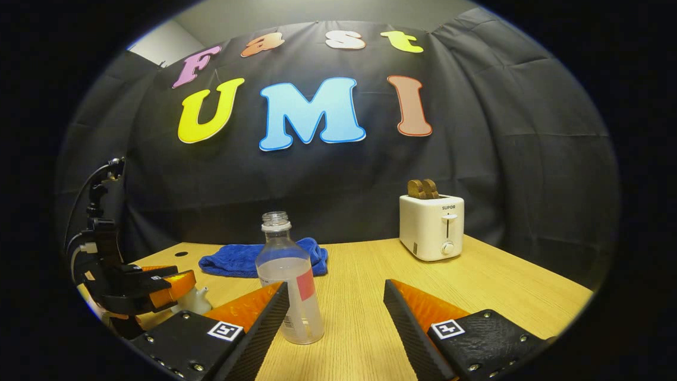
the white toaster at (431,227) depth - 37 centimetres
d(the spot at pixel (433,73), the white toaster at (431,227)) - 79 centimetres
the spot at pixel (289,345) to the spot at pixel (250,202) dist - 56 centimetres
closer: the spot at pixel (433,88) or the spot at pixel (289,345) - The spot at pixel (289,345)
Distance (the spot at pixel (275,236), the spot at pixel (360,129)) - 56 centimetres
closer: the spot at pixel (275,236) or the spot at pixel (433,73) - The spot at pixel (275,236)
